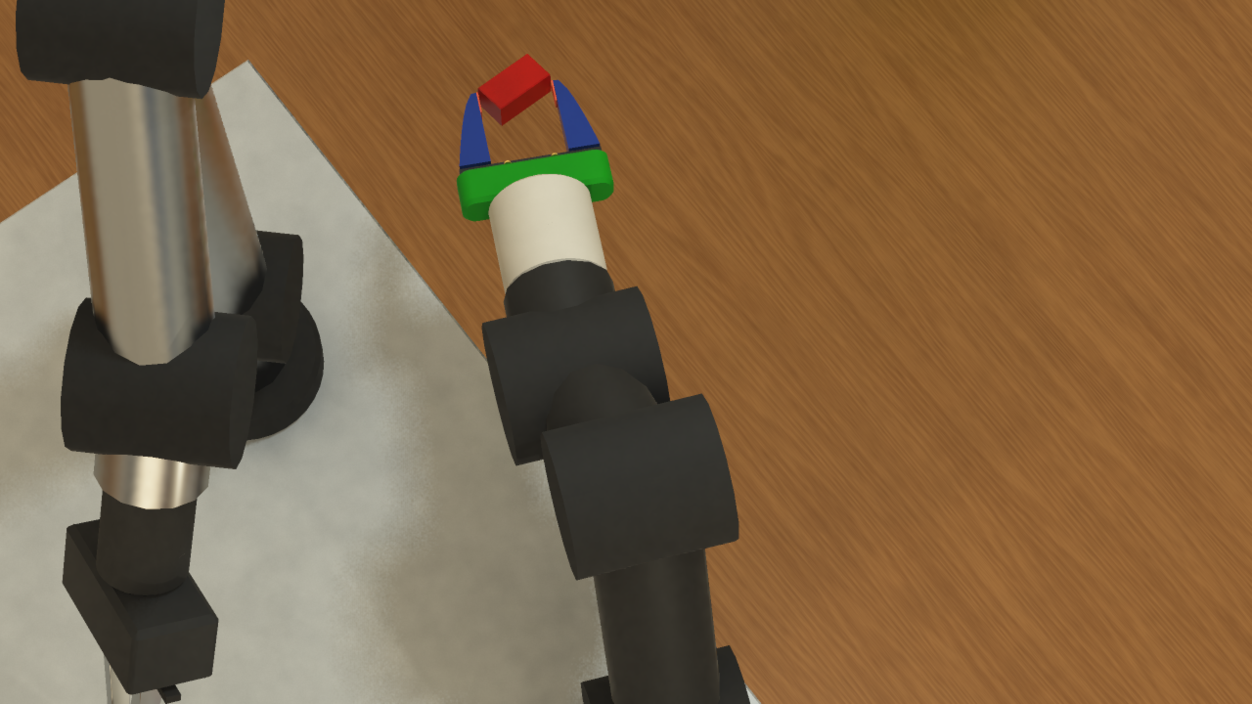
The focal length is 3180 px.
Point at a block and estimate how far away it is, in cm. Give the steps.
Pixel: (514, 89)
Opposite edges: (485, 110), (543, 69)
Apparent size = √((543 - 485)² + (110 - 69)²) = 71 px
Actual size ≈ 5.2 cm
Distance from the camera = focal length × actual size / apparent size = 3180 × 5.2 / 71 = 232.9 cm
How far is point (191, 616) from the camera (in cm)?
200.5
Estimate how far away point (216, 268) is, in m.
2.181
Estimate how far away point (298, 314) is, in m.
2.374
